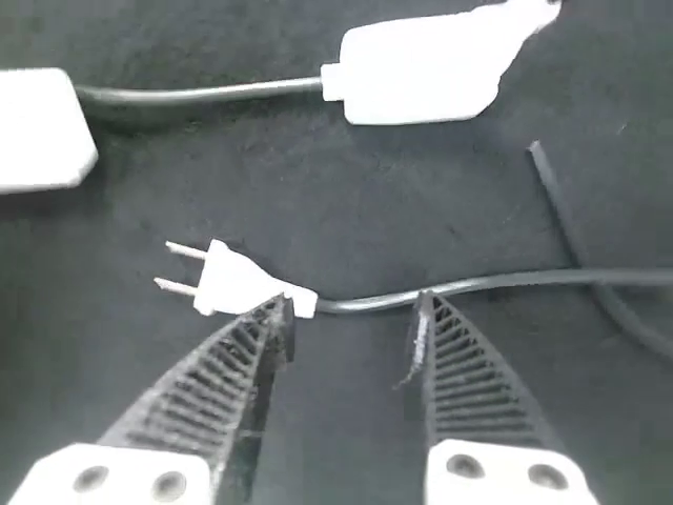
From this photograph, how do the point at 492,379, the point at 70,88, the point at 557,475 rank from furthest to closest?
the point at 70,88
the point at 492,379
the point at 557,475

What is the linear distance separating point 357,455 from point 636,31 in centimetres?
18.3

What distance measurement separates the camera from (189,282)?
6.73 inches

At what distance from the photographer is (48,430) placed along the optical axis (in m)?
0.170

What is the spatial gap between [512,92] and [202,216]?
120 millimetres

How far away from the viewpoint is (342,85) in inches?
6.37

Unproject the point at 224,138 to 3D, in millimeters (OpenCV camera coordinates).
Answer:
(-38, -38, 171)

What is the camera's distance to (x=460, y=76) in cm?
15.5

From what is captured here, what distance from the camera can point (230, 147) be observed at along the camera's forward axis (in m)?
0.171

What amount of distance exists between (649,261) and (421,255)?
0.267ft

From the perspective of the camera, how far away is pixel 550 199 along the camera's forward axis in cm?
17.1

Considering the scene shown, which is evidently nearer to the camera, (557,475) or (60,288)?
(557,475)

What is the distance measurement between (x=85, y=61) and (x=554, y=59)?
16.8 cm

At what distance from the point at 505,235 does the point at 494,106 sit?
0.046 meters

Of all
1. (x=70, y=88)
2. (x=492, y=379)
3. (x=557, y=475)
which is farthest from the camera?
(x=70, y=88)

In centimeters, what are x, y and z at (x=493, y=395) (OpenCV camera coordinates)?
(3.1, 2.9, 9.2)

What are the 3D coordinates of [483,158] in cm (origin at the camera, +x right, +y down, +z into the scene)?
(5.5, -3.1, 17.1)

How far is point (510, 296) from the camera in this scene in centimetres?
17.1

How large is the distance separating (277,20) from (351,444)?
6.04 inches

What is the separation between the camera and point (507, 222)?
17.1cm

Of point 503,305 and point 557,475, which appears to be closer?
point 557,475

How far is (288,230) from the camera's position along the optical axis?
0.171 metres

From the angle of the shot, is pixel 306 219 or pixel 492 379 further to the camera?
pixel 306 219
